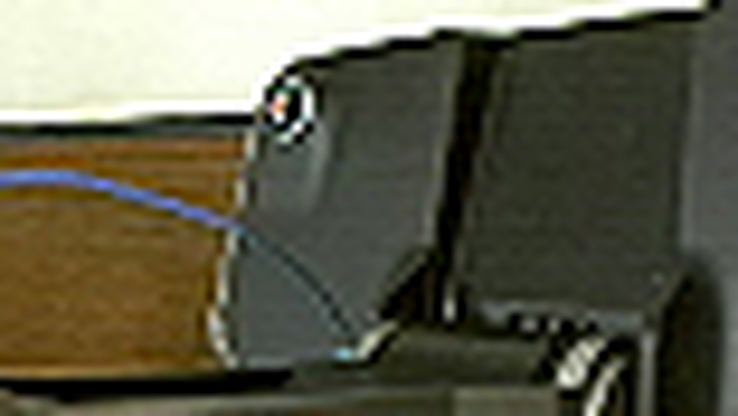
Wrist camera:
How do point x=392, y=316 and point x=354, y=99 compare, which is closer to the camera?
point x=392, y=316
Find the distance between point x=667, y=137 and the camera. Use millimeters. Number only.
575
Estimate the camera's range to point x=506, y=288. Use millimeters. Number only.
629
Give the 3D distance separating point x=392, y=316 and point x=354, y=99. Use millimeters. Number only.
209
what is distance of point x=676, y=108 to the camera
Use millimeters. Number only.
577
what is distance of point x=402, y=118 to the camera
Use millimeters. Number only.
696
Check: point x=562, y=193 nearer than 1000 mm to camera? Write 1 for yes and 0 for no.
1
